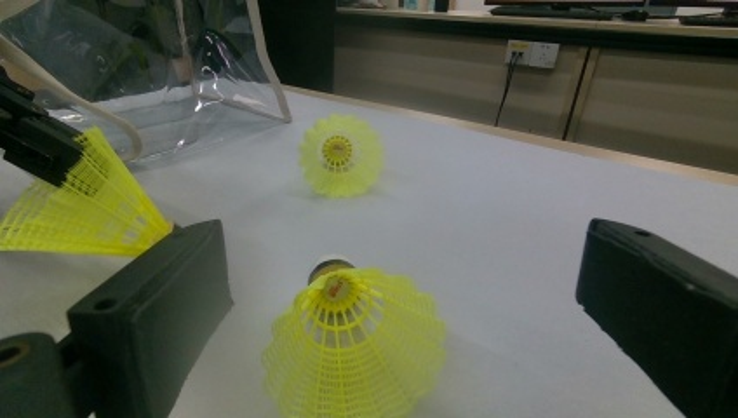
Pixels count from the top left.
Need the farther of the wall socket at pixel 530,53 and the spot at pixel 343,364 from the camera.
The wall socket at pixel 530,53

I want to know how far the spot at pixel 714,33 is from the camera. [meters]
1.003 m

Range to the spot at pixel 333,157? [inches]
11.7 in

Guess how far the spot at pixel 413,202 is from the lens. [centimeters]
29.4 cm

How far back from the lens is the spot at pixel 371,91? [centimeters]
171.5 cm

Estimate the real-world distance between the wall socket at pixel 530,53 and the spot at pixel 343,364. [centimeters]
138.9 cm

